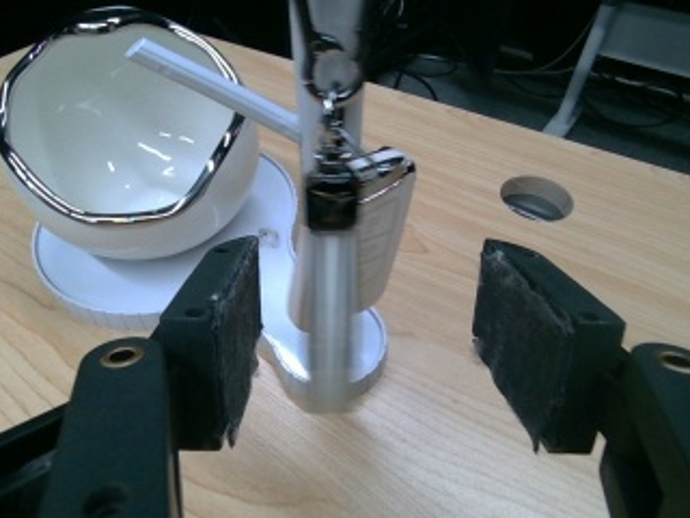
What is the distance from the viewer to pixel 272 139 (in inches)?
15.16

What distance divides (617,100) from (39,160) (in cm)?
195.0

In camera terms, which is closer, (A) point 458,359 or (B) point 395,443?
(B) point 395,443

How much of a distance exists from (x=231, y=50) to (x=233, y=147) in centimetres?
32.4

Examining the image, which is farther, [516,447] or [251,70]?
[251,70]

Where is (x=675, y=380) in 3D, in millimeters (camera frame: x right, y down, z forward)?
(45, 17, 65)

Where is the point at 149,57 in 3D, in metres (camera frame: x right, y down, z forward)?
(-0.052, -0.054, 0.122)

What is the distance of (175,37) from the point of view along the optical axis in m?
0.249

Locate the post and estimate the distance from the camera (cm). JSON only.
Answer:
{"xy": [335, 314], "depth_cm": 14.1}

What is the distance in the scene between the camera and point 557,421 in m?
0.079

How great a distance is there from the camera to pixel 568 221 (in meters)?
0.321

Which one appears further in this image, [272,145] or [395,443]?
[272,145]

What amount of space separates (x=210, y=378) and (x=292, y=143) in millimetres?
328

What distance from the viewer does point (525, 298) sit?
0.286 ft

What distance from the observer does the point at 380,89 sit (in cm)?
44.5

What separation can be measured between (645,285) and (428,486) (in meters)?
0.183

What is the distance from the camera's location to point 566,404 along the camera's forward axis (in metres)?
0.078

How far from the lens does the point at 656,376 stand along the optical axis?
6.5cm

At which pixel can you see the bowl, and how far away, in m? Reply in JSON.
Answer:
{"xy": [128, 134], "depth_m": 0.291}
